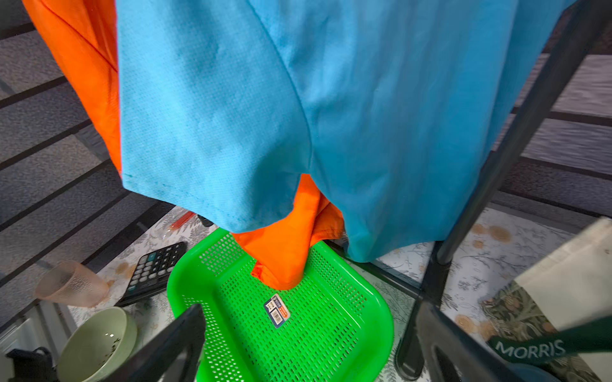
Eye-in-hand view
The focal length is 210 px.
Operator: How far ahead of the fingertips, along the gripper's axis, is the blue t-shirt at x=298, y=98? Answer in a sentence.
Robot: Only counting the approach direction, the blue t-shirt at x=298, y=98 is forward of the fingertip plane by 3.1 inches.
Operator: Could you tell me how far to the left or right the blue t-shirt at x=298, y=98 is from the fingers? Answer in a sentence.
Robot: The left-right offset of the blue t-shirt at x=298, y=98 with respect to the end effector is 0.3 inches left.
